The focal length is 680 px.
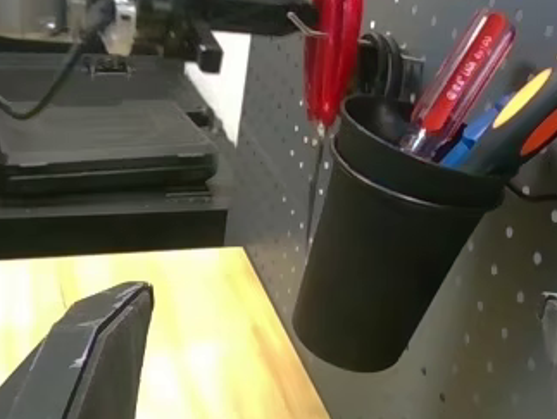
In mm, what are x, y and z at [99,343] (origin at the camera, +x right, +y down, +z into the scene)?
(-26, 20, 97)

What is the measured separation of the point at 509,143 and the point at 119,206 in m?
0.810

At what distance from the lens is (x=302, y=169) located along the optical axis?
61.8 cm

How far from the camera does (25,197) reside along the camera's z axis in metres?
0.997

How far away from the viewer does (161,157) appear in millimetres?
1064

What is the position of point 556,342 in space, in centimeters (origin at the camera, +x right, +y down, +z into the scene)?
(4.8, 2.3, 11.6)

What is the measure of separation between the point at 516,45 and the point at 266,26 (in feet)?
0.473

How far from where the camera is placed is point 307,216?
0.611 metres

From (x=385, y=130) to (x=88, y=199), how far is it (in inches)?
29.99

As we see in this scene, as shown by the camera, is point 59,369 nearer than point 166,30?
Yes

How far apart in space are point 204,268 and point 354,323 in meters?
0.440

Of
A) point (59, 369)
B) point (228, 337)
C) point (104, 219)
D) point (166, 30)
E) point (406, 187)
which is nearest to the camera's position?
point (59, 369)

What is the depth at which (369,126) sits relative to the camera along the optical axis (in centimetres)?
34.2

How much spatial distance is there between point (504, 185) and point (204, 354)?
1.306 ft

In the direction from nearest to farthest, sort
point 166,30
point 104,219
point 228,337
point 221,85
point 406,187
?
1. point 406,187
2. point 166,30
3. point 228,337
4. point 104,219
5. point 221,85

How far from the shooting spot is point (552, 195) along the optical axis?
1.072 feet

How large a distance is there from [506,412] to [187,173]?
2.616 ft

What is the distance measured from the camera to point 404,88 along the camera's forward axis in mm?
447

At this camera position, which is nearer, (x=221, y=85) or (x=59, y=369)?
(x=59, y=369)

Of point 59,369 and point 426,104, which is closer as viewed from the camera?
point 59,369

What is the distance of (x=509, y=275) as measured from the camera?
36.2 centimetres

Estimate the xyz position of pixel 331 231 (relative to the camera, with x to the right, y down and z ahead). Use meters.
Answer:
(0.024, 0.011, 0.317)

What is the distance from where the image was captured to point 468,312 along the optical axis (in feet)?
1.305
